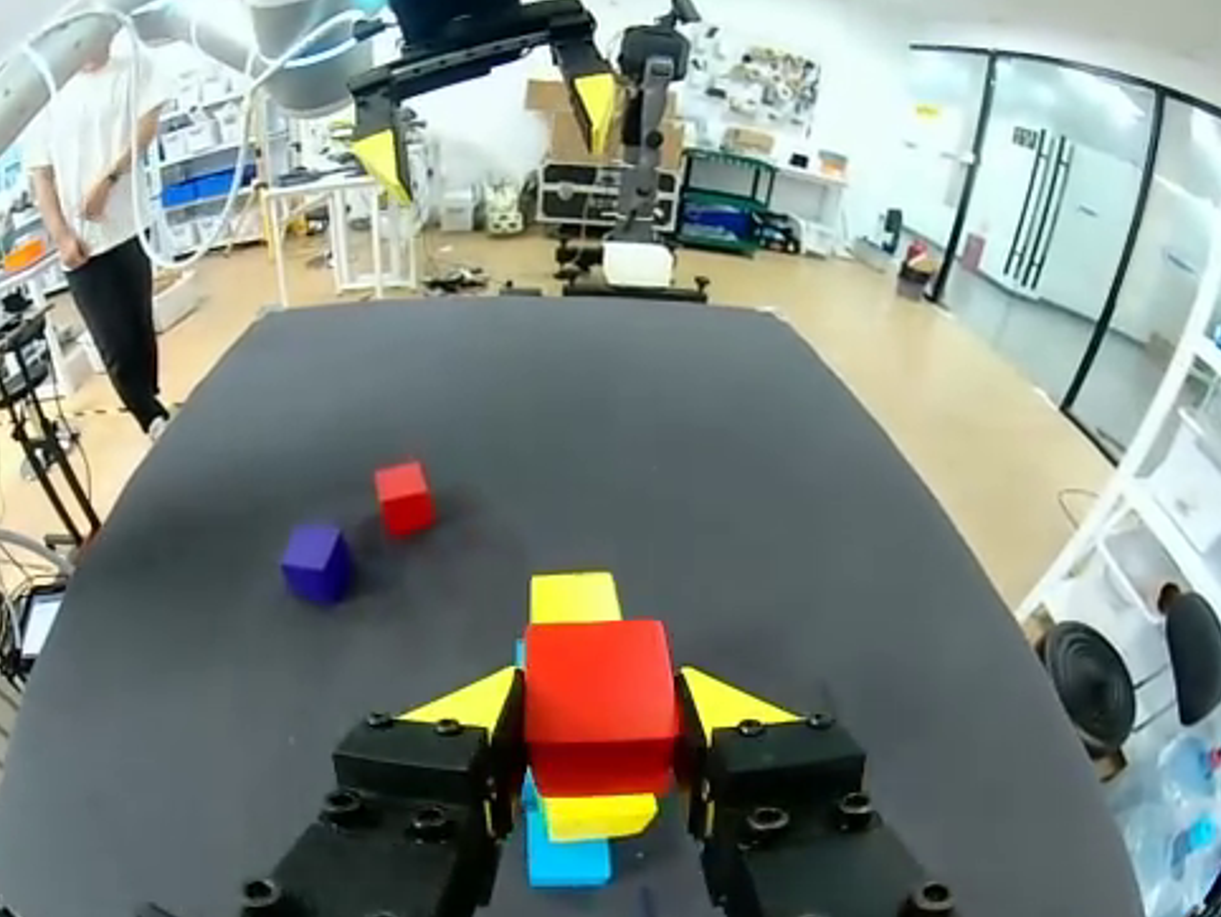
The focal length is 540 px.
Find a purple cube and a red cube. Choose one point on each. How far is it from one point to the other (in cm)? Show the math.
Purple cube: at (317, 568), depth ≈ 24.9 cm
Red cube: at (404, 485), depth ≈ 30.6 cm
Gap across the image ≈ 5.3 cm
Depth gap = 30.6 - 24.9 = 5.7 cm
Distance = sqrt(gap across the image^2 + depth gap^2) = sqrt(5.3^2 + 5.7^2) = 7.8 cm
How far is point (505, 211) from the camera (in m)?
3.352
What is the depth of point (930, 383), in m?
2.386
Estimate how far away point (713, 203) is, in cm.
357.5
